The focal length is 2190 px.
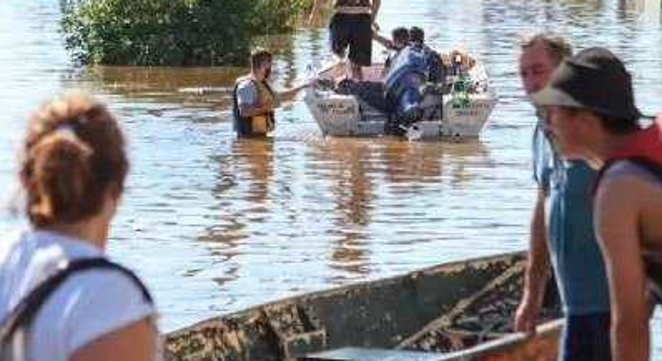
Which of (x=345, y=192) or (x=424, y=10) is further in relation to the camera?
(x=424, y=10)

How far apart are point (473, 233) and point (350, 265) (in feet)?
5.13

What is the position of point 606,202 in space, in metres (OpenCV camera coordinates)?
(0.61, 0.05, 4.84)

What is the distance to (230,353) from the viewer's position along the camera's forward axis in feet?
28.7

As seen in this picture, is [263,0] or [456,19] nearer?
[263,0]

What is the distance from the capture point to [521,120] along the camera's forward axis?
906 inches

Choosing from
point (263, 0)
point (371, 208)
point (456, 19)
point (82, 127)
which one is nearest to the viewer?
point (82, 127)

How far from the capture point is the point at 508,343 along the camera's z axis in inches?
307

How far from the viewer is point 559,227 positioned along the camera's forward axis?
272 inches

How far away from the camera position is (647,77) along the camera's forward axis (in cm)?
2979

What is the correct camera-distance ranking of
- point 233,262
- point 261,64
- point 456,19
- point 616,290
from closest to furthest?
point 616,290
point 233,262
point 261,64
point 456,19

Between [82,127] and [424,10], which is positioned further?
[424,10]

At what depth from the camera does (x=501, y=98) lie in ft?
83.8

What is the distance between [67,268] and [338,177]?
47.2 ft

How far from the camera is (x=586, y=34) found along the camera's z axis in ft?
140

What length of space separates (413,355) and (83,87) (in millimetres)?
20062

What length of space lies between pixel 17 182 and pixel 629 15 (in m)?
49.6

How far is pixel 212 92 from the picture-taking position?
27.7 m

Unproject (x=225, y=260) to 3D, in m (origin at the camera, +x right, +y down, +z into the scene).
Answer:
(-0.66, 0.50, 13.63)

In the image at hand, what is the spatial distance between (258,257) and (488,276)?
4006mm

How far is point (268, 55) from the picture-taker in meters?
19.6

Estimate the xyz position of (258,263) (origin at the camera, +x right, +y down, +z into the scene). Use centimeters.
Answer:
(-45, 52, 1355)

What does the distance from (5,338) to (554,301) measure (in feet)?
18.6
